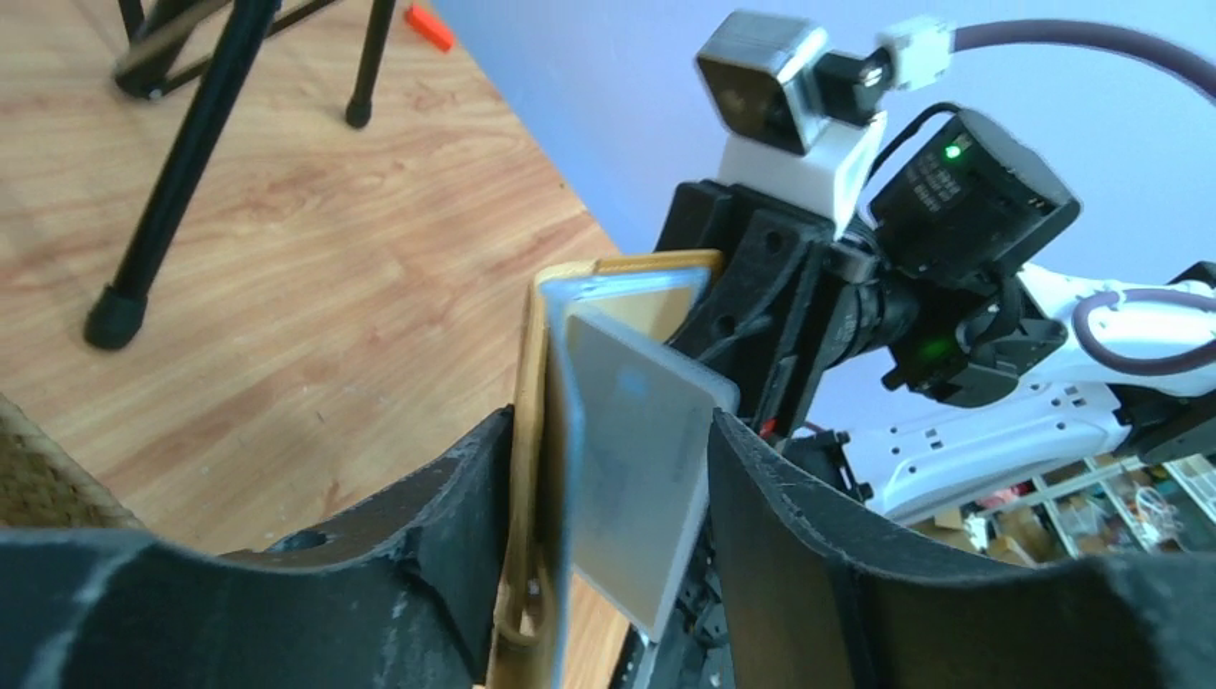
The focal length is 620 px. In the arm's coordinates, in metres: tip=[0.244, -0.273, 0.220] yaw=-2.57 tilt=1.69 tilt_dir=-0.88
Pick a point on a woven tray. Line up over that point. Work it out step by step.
Woven tray: at (52, 495)
Where the gripper would land: (248, 671)
Offset right in the image ≈ -0.090 m
Offset up in the image ≈ 0.016 m
Image right, in the arm's axes = (cos(yaw), sin(yaw)) = (cos(-2.57), sin(-2.57)) = (-0.841, -0.541)
Image up, in the arm's axes = (-sin(yaw), cos(yaw)) = (0.541, -0.841)
Move = offset right * image right + offset up * image up = -0.090 * (-0.841, -0.541) + 0.016 * (0.541, -0.841) = (0.084, 0.035) m
Goal = tip + move = (0.244, -0.273) + (0.084, 0.035) = (0.328, -0.238) m
Length of the move = sqrt(0.084^2 + 0.035^2) = 0.091 m
Already lined up (within 0.02 m)? 0.091 >= 0.02, so no
